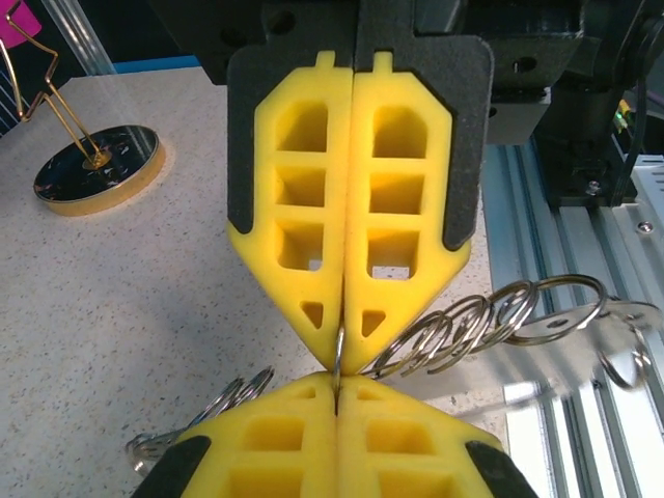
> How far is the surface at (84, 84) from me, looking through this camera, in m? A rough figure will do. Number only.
0.72
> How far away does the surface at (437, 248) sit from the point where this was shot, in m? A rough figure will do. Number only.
0.08
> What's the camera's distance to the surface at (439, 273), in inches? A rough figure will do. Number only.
3
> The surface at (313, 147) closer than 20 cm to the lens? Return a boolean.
True
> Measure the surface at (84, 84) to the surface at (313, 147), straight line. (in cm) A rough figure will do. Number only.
81
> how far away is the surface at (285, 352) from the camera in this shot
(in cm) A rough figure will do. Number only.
30
